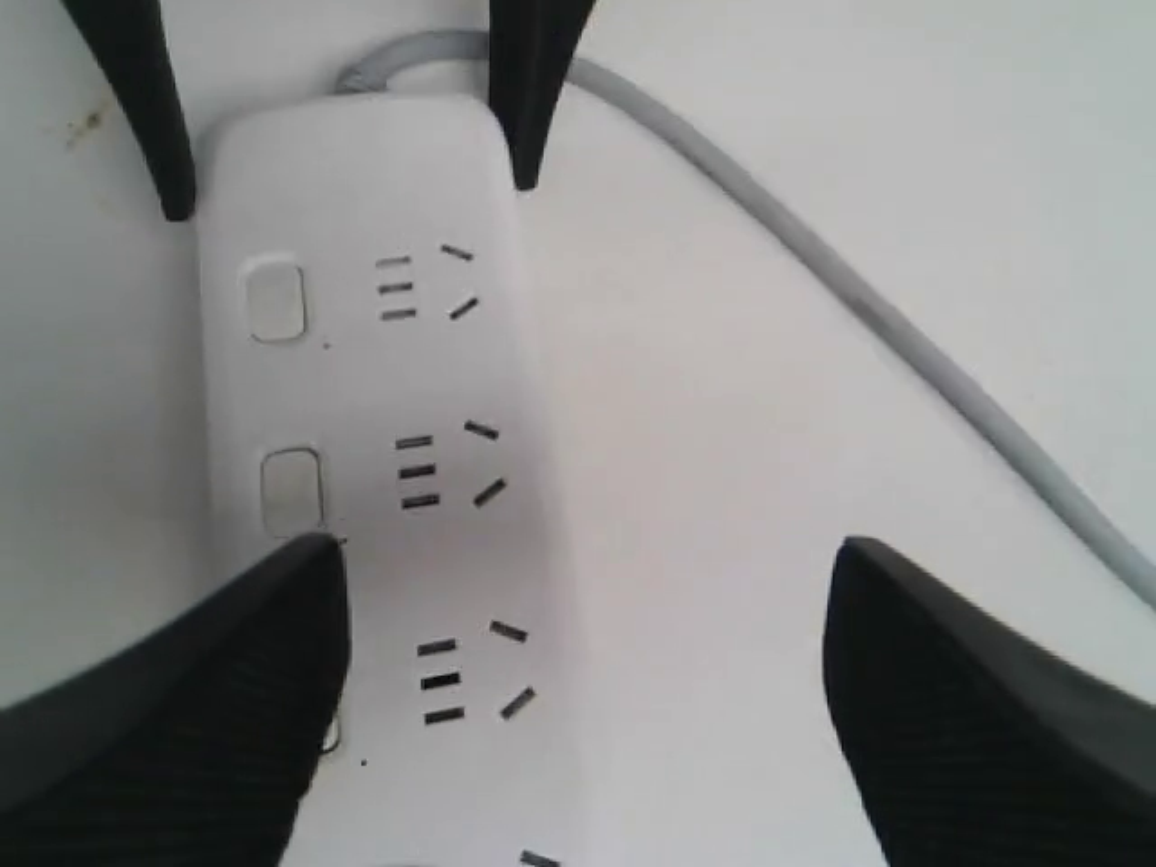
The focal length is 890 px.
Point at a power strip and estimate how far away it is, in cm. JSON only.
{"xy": [374, 407], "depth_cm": 18.9}
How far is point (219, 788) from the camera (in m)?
0.083
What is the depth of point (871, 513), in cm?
22.1
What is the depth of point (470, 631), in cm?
17.9
